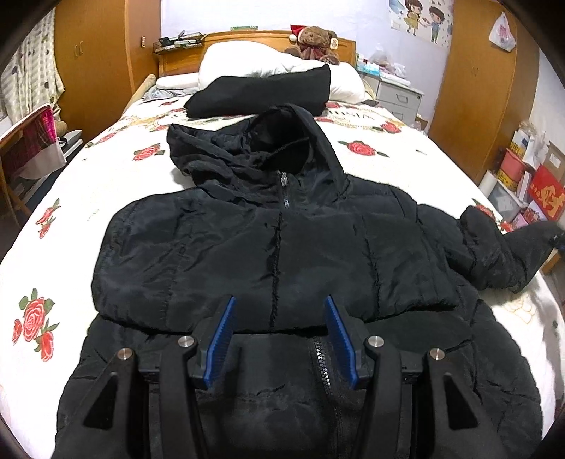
I want the depth gap: how far behind pixel (119, 217) is pixel (331, 62)? Tell me briefly.
The depth of pixel (331, 62) exceeds that of pixel (119, 217) by 68.8cm.
I want the depth gap: how far behind pixel (371, 309) is pixel (101, 238)? Tell me briefly.
The depth of pixel (101, 238) exceeds that of pixel (371, 309) by 9.9cm.
How far off is pixel (267, 338) from whoever took this picture? Tell me briefly.
From the viewpoint of this photo, pixel (267, 338) is 16.2cm away.
Is it pixel (391, 94) or pixel (111, 264) that's closer to the camera? Tell me briefly.
Out of pixel (391, 94) and pixel (111, 264), closest to the camera is pixel (111, 264).
Give me the direct distance from pixel (331, 62) to pixel (111, 264). Tell me briefly.
The distance separating pixel (331, 62) and pixel (111, 264) is roughly 137.1cm.
If you stretched a string from pixel (119, 217) straight to pixel (371, 309), how long would it be? Tell me briefly.
In the real scene, pixel (119, 217) and pixel (371, 309) are separated by 29.6cm, point to point.
Give me the direct distance from pixel (101, 238) to pixel (267, 338). Tell me briefly.
distance from pixel (101, 238) to pixel (267, 338) is roughly 31.3cm
